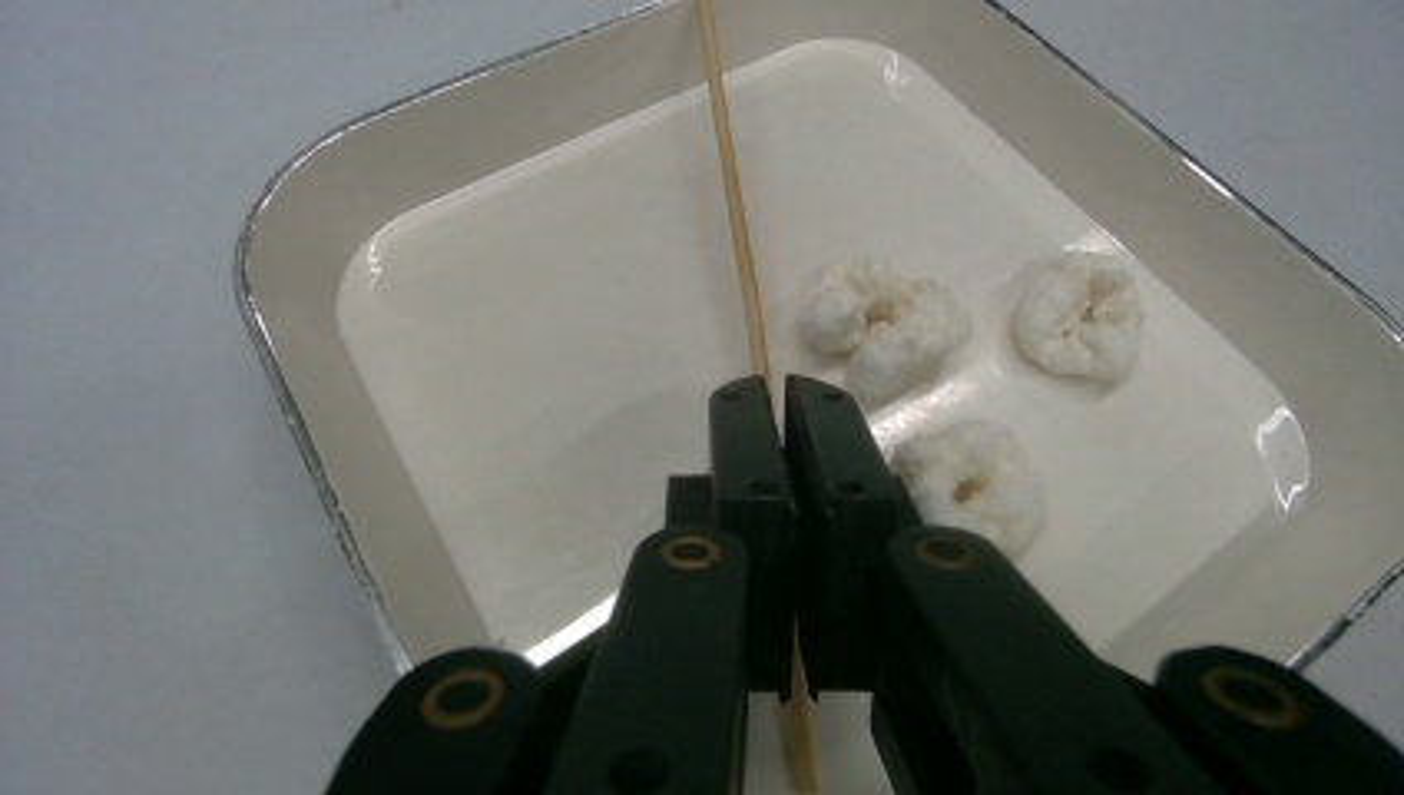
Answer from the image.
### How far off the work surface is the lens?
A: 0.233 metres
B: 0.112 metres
B

